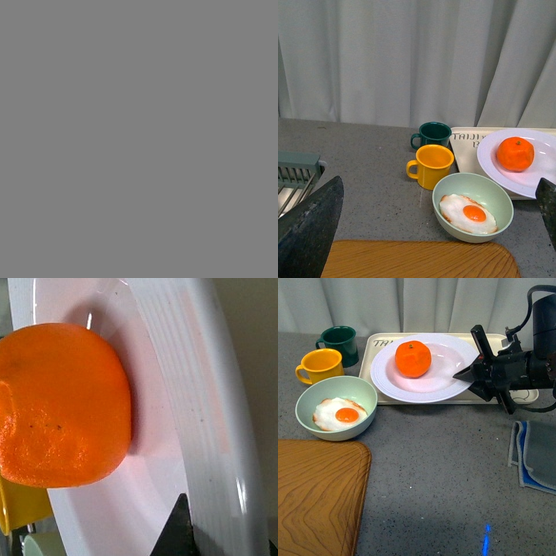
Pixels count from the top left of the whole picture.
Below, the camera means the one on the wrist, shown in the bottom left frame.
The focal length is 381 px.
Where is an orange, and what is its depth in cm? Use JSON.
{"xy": [55, 419], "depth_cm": 13.5}
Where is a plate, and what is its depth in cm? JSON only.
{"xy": [174, 338], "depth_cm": 6.8}
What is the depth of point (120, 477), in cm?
19.1
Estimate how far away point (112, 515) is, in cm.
19.3
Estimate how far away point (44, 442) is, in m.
0.135
